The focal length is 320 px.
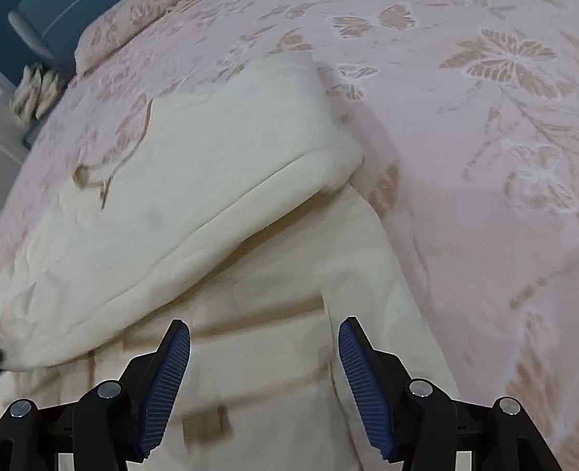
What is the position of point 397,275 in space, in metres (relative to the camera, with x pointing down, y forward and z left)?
(0.021, 0.166, -0.059)

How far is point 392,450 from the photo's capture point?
2.42 inches

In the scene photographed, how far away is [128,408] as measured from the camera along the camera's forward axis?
6.6 cm

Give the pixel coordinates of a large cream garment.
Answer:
[209,210]

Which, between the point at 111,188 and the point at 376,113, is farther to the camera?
the point at 111,188

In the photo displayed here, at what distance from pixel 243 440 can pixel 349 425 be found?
0.05m

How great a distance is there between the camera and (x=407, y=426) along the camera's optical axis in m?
0.07

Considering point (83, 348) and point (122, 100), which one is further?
point (122, 100)

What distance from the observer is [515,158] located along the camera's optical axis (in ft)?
0.60

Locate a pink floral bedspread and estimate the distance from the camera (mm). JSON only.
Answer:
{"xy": [522, 133], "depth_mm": 191}

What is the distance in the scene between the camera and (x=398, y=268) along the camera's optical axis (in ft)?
0.56

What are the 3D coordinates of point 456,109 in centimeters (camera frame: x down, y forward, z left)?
(-10.5, 22.7, -14.0)

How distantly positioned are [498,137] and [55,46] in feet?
6.24

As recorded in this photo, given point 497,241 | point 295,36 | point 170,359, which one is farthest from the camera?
point 295,36

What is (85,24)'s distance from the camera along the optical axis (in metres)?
1.09

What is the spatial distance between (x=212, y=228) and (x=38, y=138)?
1.18m

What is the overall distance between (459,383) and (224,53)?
1.754ft

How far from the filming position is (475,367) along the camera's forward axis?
0.454 feet

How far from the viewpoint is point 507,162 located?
186 millimetres
